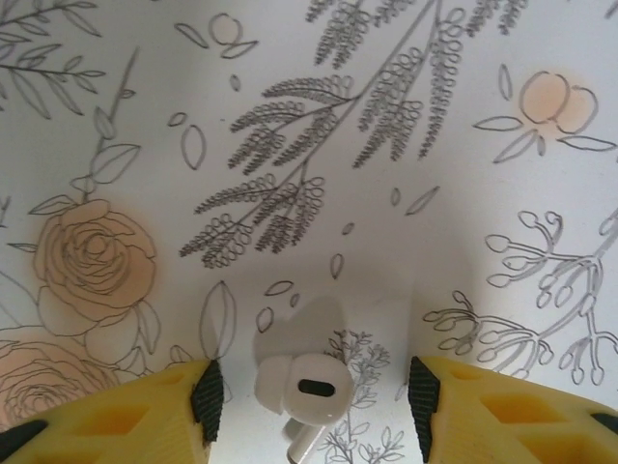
distance camera the spot at pixel <587, 244>
3.5 inches

Camera-to-spot at pixel <595, 388> range?
3.9 inches

Does the spot at pixel <567, 149> fall at a range of less than 5.9 inches from the camera?
yes

what's the real distance the spot at pixel <595, 388> to the spot at pixel <567, 149>
2.6 inches

What's the camera depth reading for the spot at pixel <155, 156>?
3.1 inches

Report the point-to-point distance between the spot at pixel <116, 149> and the spot at pixel <229, 187>.
1.0 inches

